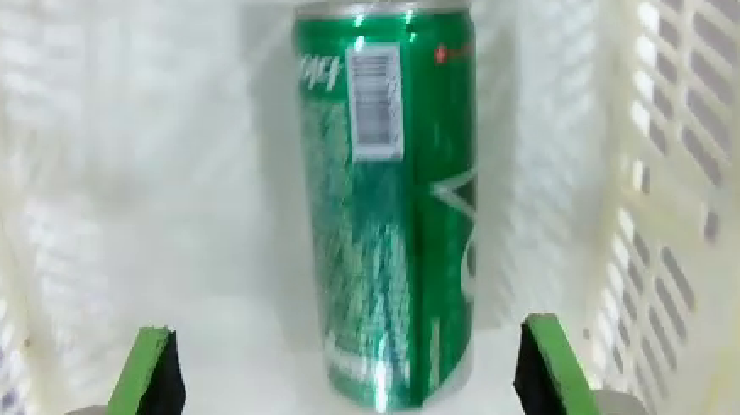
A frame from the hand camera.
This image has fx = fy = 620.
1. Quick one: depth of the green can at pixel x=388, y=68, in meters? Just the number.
0.150
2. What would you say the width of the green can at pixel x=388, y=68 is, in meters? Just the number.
0.048
